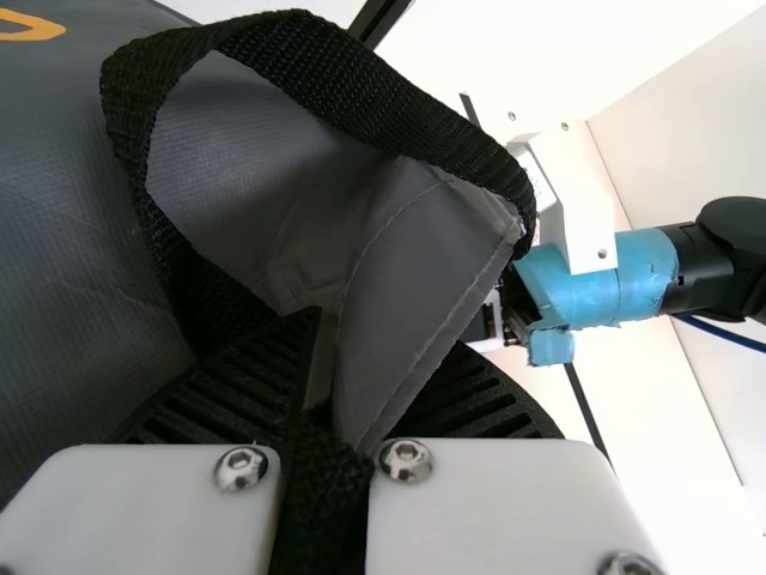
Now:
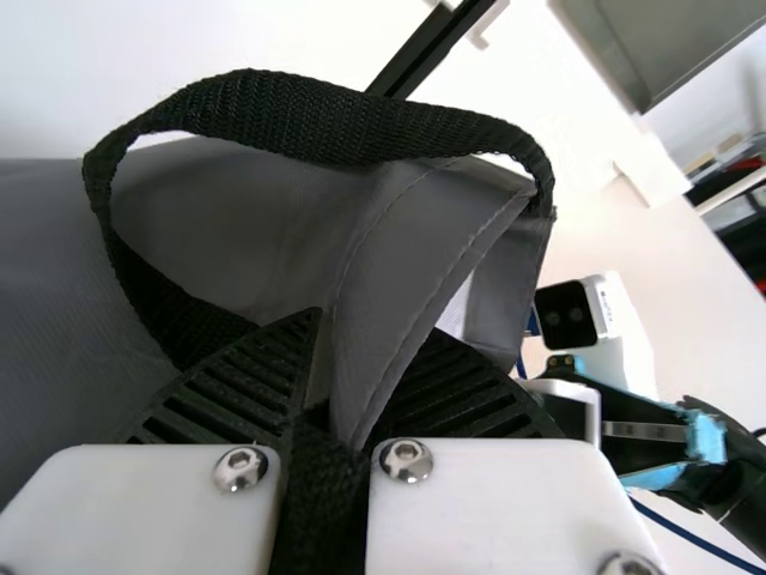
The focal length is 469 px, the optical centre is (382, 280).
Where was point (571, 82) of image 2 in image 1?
out of view
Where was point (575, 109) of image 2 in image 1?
out of view
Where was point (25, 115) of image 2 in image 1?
out of view
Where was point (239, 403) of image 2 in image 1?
on the gripper
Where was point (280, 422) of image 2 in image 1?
on the gripper
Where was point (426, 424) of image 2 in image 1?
on the gripper
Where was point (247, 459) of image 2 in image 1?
on the gripper
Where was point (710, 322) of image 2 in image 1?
out of view
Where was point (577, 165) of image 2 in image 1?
out of view
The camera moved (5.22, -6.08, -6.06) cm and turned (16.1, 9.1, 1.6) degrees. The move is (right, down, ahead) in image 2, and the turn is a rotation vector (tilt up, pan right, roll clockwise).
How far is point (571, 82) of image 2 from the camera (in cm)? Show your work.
Match in image 1: out of view, so can't triangulate
Depth ≈ 55.1 cm
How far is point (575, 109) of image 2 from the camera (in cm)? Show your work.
Match in image 1: out of view, so can't triangulate
Depth ≈ 58.0 cm
